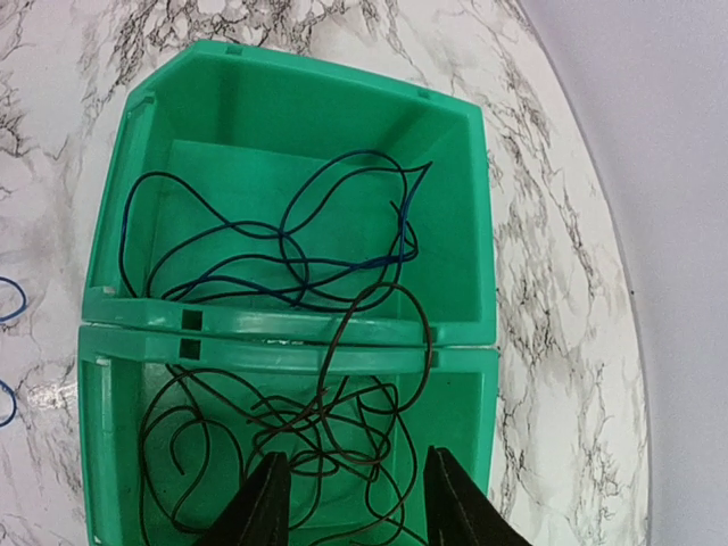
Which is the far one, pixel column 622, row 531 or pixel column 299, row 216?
pixel column 622, row 531
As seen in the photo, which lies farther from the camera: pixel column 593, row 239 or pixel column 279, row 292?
pixel column 593, row 239
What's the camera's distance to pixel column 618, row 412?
11.8 inches
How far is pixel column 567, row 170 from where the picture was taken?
12.6 inches
